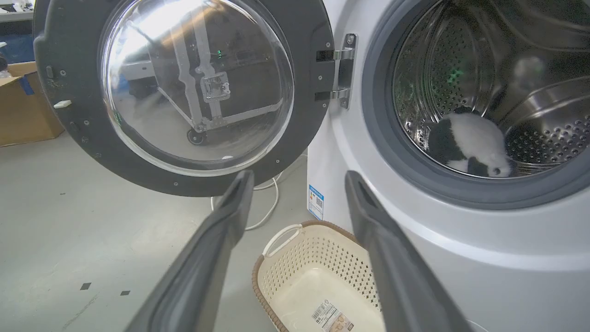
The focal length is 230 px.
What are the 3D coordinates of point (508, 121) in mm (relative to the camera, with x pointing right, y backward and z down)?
(535, -539, -106)

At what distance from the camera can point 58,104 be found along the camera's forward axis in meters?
0.306

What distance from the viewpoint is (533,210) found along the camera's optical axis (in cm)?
27.2

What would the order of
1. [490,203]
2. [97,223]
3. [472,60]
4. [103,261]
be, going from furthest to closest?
[97,223] > [103,261] > [472,60] > [490,203]

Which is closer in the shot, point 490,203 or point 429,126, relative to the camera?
point 490,203

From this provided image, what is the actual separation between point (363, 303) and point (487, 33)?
707 millimetres

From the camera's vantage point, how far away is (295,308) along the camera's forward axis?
52.1 cm

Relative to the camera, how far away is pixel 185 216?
790 millimetres

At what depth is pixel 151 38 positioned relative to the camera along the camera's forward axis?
280mm

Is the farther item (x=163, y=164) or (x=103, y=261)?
(x=103, y=261)

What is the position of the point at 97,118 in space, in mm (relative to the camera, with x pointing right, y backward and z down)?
(-303, -340, -71)

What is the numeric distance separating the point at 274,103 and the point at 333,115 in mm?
208

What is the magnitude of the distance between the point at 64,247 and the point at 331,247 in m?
0.836

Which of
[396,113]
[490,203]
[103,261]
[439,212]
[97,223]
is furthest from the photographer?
[97,223]

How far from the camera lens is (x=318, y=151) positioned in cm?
58.7

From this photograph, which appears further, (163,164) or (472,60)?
(472,60)

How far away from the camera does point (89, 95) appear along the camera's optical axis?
32.1 centimetres

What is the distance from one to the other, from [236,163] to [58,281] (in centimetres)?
68.6

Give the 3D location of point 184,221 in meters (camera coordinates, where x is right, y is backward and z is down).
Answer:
(-0.377, -0.772, 0.197)

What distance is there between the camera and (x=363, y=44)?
0.400 meters

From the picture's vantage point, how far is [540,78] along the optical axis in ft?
1.544

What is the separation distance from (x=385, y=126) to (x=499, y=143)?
10.47 inches

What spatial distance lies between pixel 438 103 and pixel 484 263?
1.620ft
